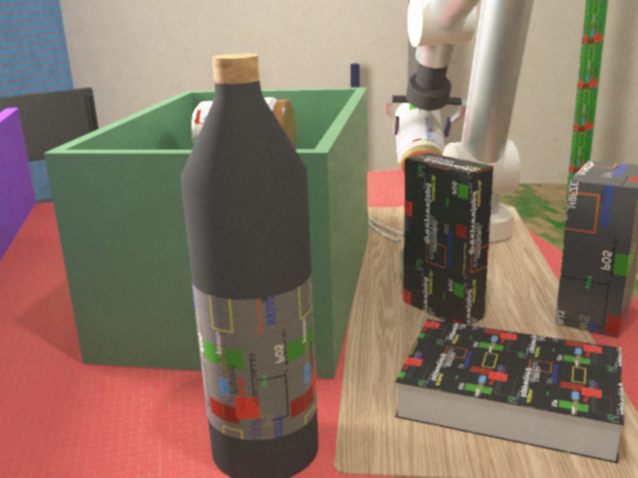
[request] The box @ (446, 236) or the bottle @ (252, 281), farther from camera?
[reply] box
[request] How much farther into the scene does the spot at pixel (347, 283) lie than the book @ (516, 388), in centimeters? Just the number.
[reply] 17.3
[request] Which object has the greater depth, the spot at pixel (446, 220) or the spot at pixel (394, 263)?
[reply] spot at pixel (394, 263)
[request] From the camera's point of view, which is nearer: the spot at pixel (211, 247) or the spot at pixel (22, 374)?
[reply] spot at pixel (211, 247)
[request] distance from camera to the spot at pixel (330, 110), in centimeters? Just the number.
[reply] 90.8
[request] camera to the spot at pixel (321, 91) distance pls
Use centimeters. Just the number.
[reply] 90.1
[request] Kindly provide the distance between the spot at pixel (394, 263) and the bottle @ (252, 281). Use centimeters. Just the number.
[reply] 47.1
